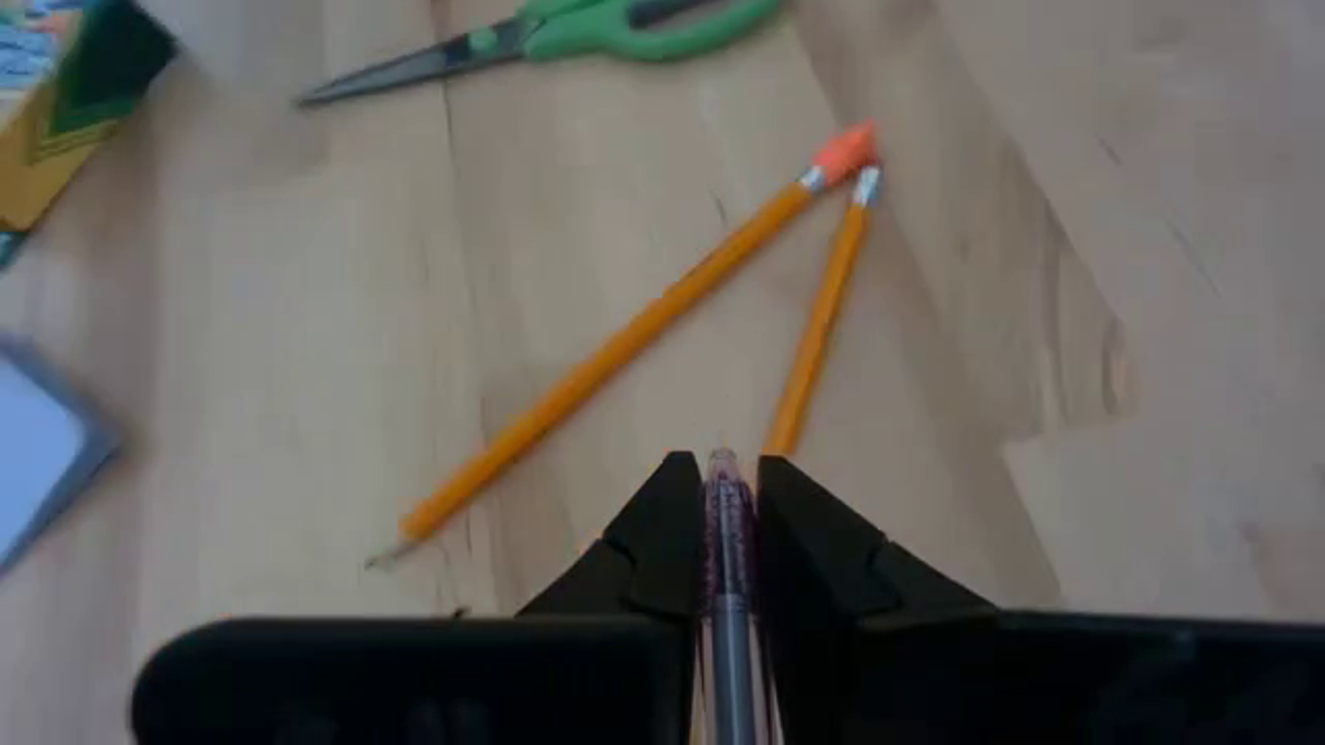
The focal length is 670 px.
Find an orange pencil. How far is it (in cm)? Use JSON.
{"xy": [849, 152], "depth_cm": 21.4}
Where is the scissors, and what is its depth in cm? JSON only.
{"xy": [572, 34], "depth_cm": 24.7}
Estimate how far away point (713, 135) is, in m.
0.23
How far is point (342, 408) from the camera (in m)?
0.21
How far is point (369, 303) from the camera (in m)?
0.22
